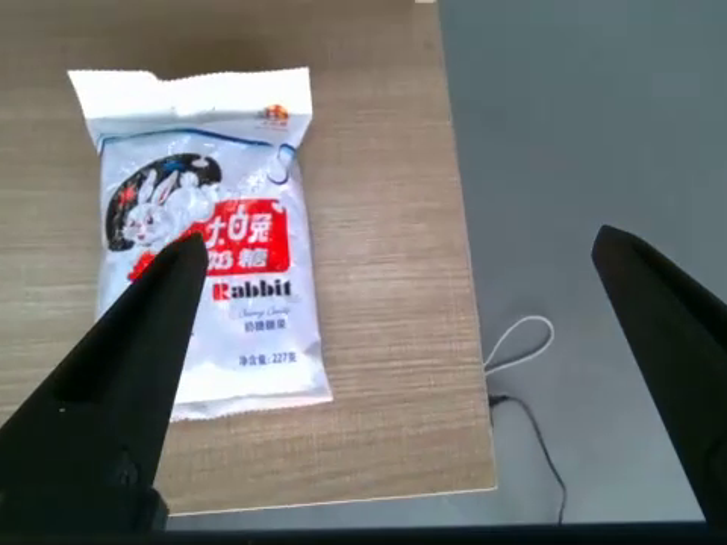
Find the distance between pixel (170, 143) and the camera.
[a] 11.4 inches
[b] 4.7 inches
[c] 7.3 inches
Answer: [a] 11.4 inches
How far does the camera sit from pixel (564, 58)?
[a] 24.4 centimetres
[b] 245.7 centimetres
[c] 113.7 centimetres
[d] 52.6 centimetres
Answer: [c] 113.7 centimetres
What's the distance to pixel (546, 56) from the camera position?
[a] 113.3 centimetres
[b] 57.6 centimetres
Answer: [a] 113.3 centimetres
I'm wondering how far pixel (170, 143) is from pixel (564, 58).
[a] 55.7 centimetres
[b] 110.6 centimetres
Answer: [b] 110.6 centimetres
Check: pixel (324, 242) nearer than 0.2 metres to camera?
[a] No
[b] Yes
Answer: [a] No
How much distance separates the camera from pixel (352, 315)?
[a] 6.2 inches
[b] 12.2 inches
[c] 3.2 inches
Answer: [b] 12.2 inches
